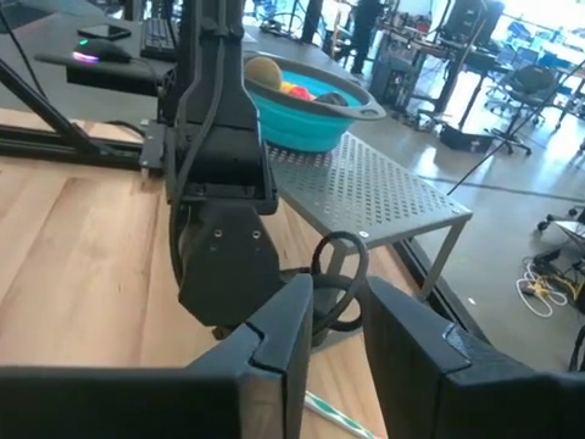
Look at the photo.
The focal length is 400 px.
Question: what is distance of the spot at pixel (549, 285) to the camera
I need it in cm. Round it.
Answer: 239 cm.

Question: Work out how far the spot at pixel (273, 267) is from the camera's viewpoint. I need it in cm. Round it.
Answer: About 25 cm from the camera.

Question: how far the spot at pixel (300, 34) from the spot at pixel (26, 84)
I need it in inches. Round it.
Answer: About 44 in, straight-line.

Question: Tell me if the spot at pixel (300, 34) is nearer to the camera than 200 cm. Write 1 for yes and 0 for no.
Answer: 1

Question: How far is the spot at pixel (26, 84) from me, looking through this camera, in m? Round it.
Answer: 0.58 m.

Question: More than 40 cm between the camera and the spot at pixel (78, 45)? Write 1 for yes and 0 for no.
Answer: 1

